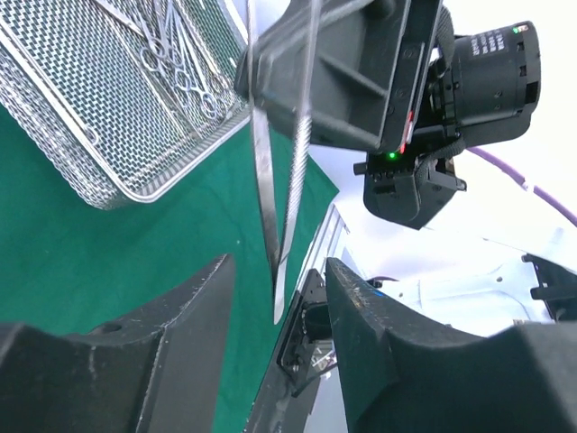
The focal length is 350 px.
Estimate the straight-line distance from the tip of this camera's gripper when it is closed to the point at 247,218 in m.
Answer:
0.381

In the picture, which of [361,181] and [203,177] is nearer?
[203,177]

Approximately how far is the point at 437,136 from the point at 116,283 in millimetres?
308

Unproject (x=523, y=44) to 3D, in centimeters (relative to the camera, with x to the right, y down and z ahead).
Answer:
(14.1, -10.2, 20.4)

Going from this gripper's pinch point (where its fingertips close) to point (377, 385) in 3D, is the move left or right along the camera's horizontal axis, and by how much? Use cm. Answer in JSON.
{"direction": "right", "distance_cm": 1.9}

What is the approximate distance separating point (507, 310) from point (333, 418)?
0.343 meters

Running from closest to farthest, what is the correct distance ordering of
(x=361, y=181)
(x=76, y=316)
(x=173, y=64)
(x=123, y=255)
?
1. (x=76, y=316)
2. (x=123, y=255)
3. (x=173, y=64)
4. (x=361, y=181)

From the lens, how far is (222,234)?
47.3 cm

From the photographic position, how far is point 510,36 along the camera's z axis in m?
0.207

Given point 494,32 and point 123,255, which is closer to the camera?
point 494,32

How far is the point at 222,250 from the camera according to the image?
1.529ft

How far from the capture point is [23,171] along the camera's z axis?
29.2cm

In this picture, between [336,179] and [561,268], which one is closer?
[561,268]

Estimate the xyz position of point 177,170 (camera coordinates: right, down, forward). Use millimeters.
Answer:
(-104, -50, 354)

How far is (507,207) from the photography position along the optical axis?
1.024ft

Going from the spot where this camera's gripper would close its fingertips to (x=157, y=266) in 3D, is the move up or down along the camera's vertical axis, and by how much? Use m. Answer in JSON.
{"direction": "down", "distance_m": 0.032}

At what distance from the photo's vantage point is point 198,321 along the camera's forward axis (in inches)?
3.34

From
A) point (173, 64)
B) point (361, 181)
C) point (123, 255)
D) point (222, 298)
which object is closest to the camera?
point (222, 298)

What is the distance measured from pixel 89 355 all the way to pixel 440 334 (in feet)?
0.194

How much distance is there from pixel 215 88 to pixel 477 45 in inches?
15.35

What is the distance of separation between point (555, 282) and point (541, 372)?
1.422 ft

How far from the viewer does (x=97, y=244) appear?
0.330 meters

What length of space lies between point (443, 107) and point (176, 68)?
35.9 cm

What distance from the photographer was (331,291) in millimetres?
120

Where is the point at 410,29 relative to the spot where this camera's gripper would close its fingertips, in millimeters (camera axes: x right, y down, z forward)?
(62, -107, 14)

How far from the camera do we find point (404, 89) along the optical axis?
161 mm

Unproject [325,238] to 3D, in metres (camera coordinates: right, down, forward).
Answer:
(0.091, 0.038, 0.728)
